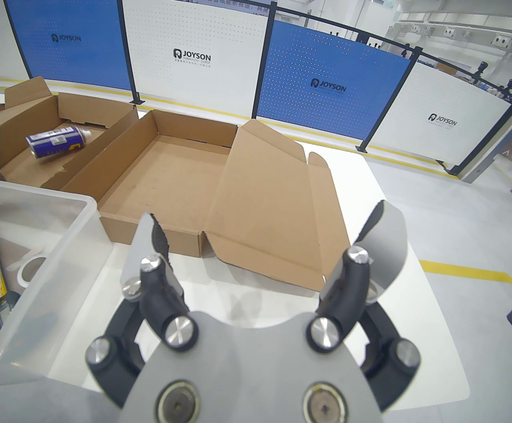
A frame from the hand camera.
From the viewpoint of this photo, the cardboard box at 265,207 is thirty-four centimetres away.
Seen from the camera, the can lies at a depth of thirty-five centimetres.
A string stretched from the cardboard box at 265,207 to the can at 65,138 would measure forty-one centimetres.
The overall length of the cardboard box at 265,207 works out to forty-eight centimetres.
